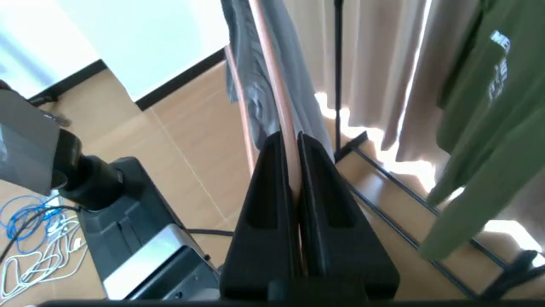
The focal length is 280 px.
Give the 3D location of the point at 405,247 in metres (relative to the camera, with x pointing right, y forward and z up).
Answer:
(0.498, 1.010, -0.348)

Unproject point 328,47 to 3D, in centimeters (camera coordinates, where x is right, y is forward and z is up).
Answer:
(22.7, 108.2, 41.1)

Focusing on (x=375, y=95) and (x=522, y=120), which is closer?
(x=522, y=120)

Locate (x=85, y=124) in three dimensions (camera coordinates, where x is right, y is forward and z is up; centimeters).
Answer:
(-130.9, 195.5, 20.3)

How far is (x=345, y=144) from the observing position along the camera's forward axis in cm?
129.4

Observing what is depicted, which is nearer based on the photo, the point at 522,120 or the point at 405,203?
the point at 522,120

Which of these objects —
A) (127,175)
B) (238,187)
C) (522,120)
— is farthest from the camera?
(238,187)

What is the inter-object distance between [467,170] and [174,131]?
5.000ft

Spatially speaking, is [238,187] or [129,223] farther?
[238,187]

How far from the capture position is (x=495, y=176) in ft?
1.350

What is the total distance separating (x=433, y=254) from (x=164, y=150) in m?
1.418

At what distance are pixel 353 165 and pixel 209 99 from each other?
99.9 cm

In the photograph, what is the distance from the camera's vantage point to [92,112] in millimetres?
2010

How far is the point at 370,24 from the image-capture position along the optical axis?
83.3cm

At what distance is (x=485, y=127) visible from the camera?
0.434 metres

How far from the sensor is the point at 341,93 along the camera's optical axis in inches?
50.05

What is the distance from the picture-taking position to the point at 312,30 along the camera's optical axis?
3.527ft

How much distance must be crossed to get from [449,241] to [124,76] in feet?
6.410

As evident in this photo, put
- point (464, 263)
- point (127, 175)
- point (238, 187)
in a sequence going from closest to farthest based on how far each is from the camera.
point (127, 175) < point (464, 263) < point (238, 187)

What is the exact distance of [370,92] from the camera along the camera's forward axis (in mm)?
1040

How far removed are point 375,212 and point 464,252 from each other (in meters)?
0.314

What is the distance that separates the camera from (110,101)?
2019 mm

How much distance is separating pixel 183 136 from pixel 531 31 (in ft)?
5.043
